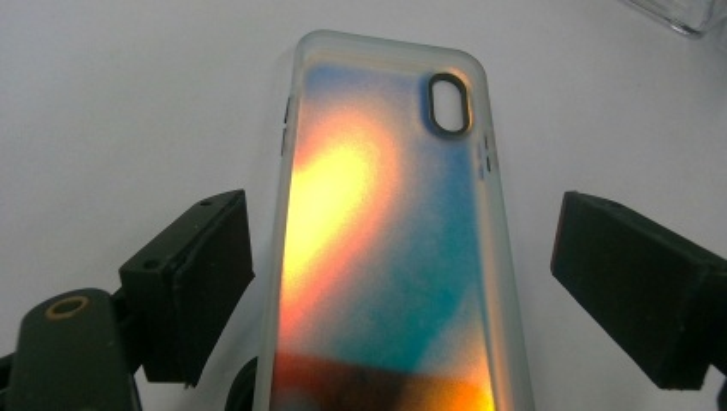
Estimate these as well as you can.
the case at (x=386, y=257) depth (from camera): 4 inches.
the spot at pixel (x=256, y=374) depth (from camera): 4 inches.
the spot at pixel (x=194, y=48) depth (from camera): 6 inches.
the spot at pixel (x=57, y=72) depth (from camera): 5 inches.
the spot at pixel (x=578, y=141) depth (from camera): 6 inches.
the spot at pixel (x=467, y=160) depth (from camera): 6 inches.
